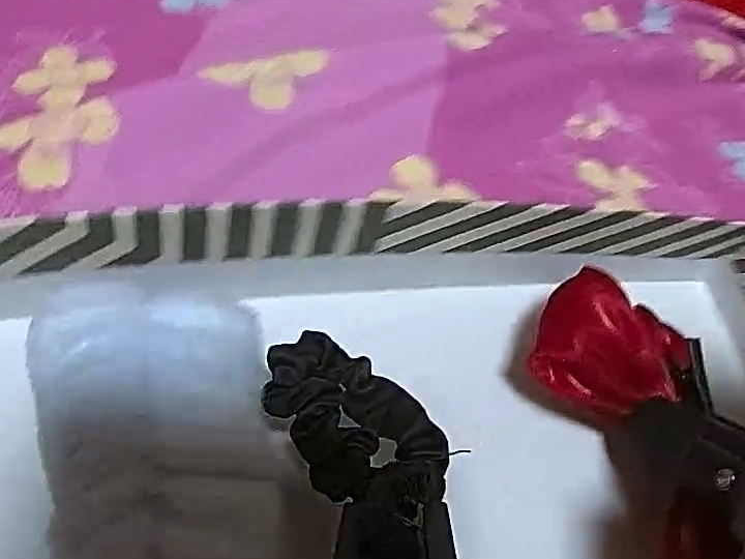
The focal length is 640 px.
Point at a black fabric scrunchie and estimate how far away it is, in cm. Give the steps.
Position in the image: (320, 389)
Endpoints: (301, 456), (405, 390)
Size in pixels = √((405 - 301)² + (456 - 390)²) = 123 px
Physical size ≈ 2.7 cm
Depth = focal length · physical size / size in pixels = 640 · 2.7 / 123 = 14.0 cm
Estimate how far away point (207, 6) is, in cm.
23.7
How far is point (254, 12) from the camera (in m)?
0.242
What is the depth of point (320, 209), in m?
0.148
